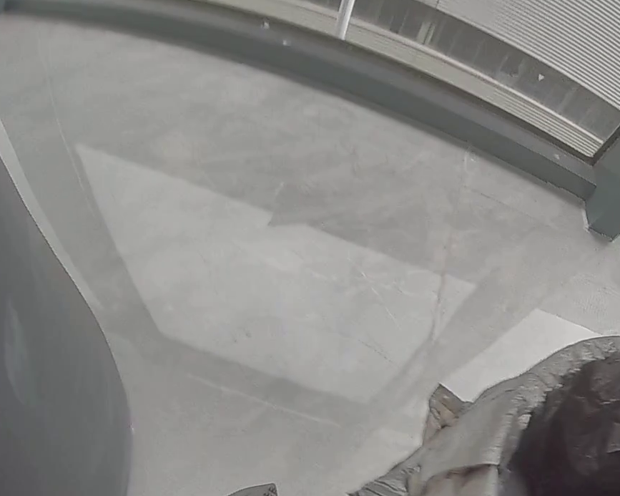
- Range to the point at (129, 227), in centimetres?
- 43.8 cm
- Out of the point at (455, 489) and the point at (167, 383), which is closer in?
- the point at (455, 489)
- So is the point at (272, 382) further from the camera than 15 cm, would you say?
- yes
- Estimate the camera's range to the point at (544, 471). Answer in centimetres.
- 19.0 cm
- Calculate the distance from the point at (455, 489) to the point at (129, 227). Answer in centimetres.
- 43.7 cm
